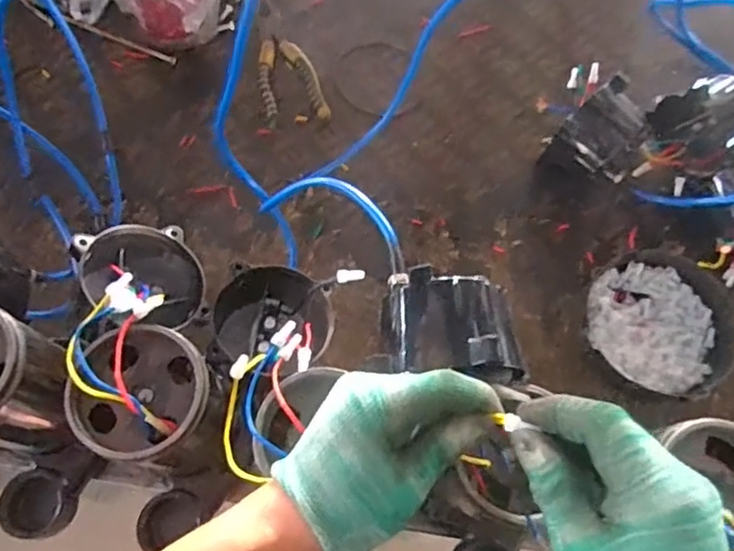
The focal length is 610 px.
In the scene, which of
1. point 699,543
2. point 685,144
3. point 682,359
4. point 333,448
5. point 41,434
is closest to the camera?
point 699,543

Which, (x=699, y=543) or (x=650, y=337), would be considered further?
(x=650, y=337)

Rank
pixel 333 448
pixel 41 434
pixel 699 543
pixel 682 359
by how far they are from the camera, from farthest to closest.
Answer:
pixel 682 359
pixel 41 434
pixel 333 448
pixel 699 543

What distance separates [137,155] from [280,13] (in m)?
0.24

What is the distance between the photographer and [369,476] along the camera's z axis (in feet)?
1.03

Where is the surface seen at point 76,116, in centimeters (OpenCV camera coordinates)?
(-31.4, -17.2, 65.6)

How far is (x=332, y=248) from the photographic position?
2.108ft

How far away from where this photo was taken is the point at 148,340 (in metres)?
0.43

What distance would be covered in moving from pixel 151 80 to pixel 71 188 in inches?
6.09

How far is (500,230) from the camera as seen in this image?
2.121 feet

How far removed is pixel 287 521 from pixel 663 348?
43.6cm

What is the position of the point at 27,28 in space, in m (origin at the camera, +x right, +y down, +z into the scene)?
(-0.387, -0.281, 0.690)

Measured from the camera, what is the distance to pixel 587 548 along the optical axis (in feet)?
0.92

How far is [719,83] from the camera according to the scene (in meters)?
0.62

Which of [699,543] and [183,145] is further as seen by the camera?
[183,145]

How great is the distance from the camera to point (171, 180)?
25.92 inches

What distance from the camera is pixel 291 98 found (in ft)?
2.27

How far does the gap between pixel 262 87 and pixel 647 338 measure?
0.49 meters

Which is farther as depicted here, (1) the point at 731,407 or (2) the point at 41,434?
(1) the point at 731,407

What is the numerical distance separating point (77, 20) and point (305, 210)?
1.164 ft

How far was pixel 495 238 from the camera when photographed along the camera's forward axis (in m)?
0.64

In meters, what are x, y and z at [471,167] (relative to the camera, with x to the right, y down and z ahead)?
(0.115, -0.119, 0.671)

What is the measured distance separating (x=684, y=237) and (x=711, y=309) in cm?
9.2
